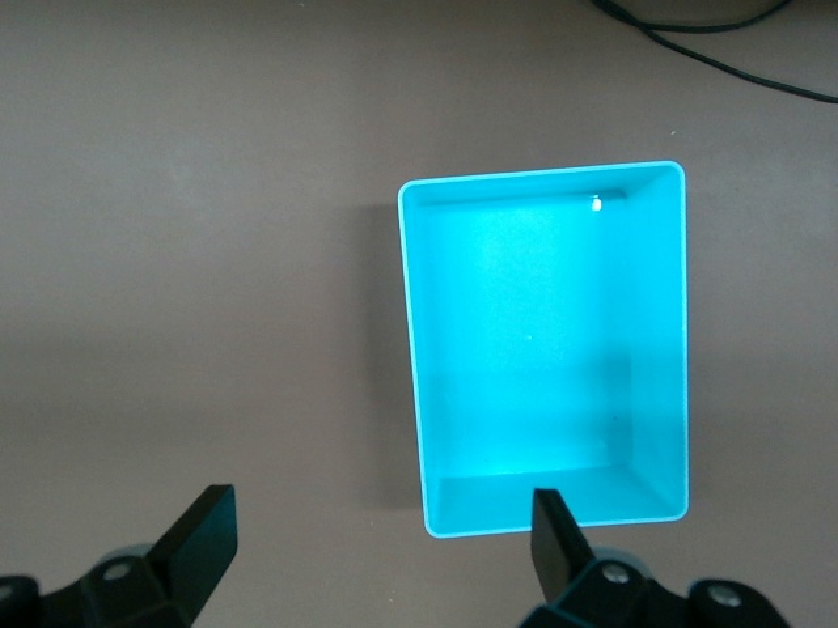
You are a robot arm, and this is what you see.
(1) Say the move that gets the fingers lined up with the turquoise bin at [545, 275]. No need to be exact.
Solution: Shift 14 cm to the right and 6 cm up.
(2) tcp to the turquoise bin along the approach axis, how far
No need to be exact.
Solution: 37 cm.
